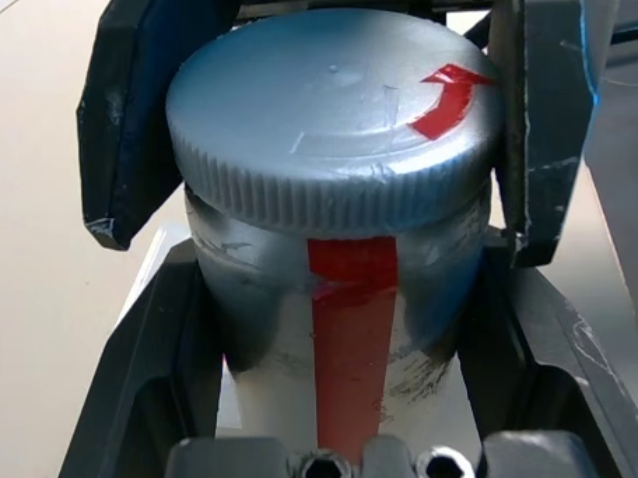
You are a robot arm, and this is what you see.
pixel of the silvery-grey bottle: column 336, row 358
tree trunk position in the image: not found
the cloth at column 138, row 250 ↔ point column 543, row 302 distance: not visible
